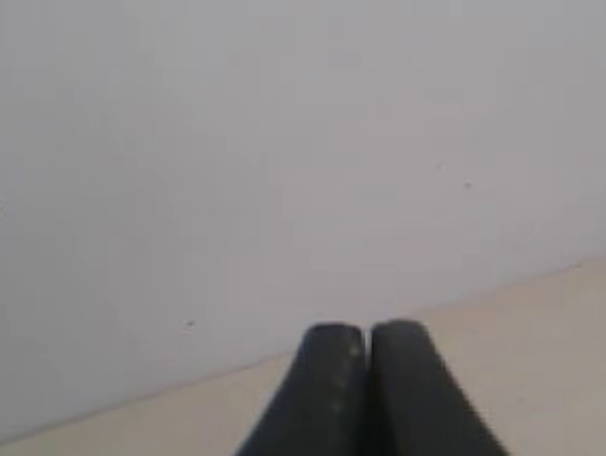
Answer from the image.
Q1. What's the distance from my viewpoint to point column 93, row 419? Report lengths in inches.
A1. 29.2 in.

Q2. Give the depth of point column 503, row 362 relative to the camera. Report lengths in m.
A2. 0.621 m.

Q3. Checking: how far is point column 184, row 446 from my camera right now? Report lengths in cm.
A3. 66.6 cm.

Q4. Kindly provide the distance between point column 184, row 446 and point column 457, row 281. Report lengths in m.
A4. 0.207 m.

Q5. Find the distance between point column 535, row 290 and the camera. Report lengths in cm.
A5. 69.4 cm.

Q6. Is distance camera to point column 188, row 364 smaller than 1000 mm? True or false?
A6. True.

